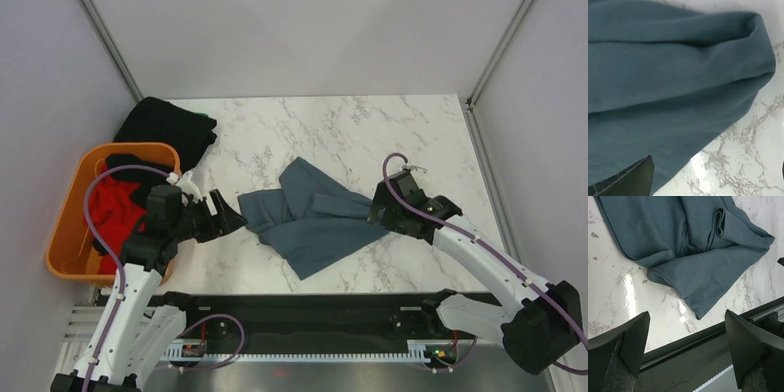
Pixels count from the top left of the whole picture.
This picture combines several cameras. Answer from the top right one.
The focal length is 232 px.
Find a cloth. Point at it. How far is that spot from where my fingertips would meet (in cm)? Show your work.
Where the fingertips would meet: at (717, 163), depth ≈ 14.9 cm
Cloth: at (638, 77), depth ≈ 20.1 cm
Ahead = object depth - fingertip depth = 20.1 - 14.9 = 5.2 cm
Right of the fingertips ≈ -6.9 cm
Down from the fingertips ≈ -6.7 cm
Distance = √(ahead² + right² + down²) = √(5.2² + (-6.9)² + (-6.7)²) = 10.9 cm
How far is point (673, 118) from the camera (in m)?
0.205
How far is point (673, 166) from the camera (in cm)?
25.3
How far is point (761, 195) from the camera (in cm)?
26.2
